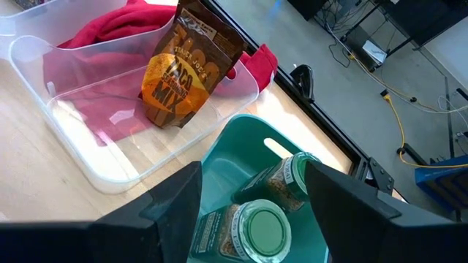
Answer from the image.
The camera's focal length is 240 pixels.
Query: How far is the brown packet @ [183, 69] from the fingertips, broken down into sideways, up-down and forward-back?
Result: 6.0 cm left, 3.0 cm up, 14.4 cm forward
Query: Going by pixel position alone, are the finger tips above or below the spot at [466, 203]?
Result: above
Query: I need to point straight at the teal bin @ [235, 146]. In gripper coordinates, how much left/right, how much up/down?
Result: 0.7 cm left, 6.6 cm down
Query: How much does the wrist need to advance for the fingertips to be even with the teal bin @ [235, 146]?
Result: 17.4 cm
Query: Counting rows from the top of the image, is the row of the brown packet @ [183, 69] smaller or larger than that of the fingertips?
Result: smaller
